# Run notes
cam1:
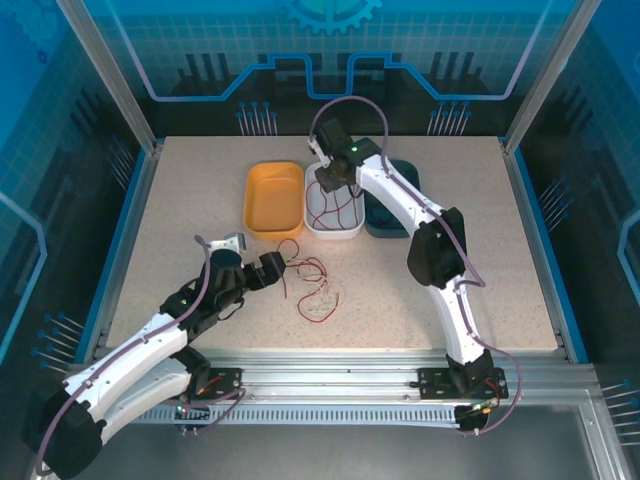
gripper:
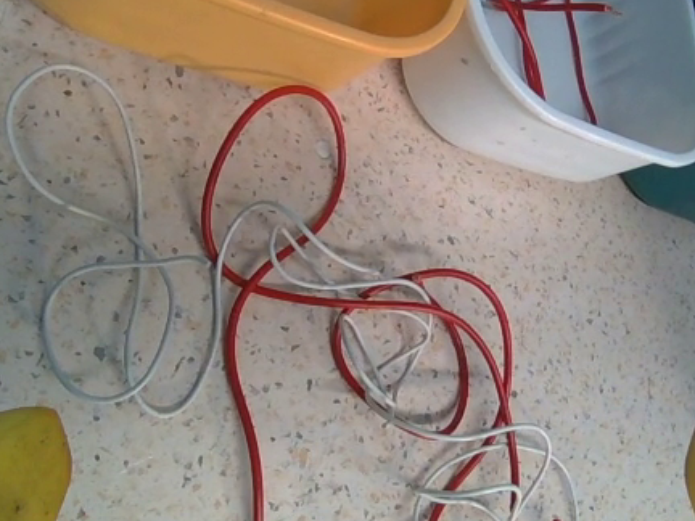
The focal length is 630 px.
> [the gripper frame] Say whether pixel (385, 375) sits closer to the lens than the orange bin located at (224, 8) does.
No.
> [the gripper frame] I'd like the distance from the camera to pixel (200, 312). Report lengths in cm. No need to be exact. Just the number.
21
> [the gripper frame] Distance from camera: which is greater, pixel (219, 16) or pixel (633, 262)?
pixel (633, 262)
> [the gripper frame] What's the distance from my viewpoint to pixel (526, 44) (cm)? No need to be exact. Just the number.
34
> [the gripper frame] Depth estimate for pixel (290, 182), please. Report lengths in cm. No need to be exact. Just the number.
24
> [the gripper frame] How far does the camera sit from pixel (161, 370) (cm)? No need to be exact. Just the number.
20
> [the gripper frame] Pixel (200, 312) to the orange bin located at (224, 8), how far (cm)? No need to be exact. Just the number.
10
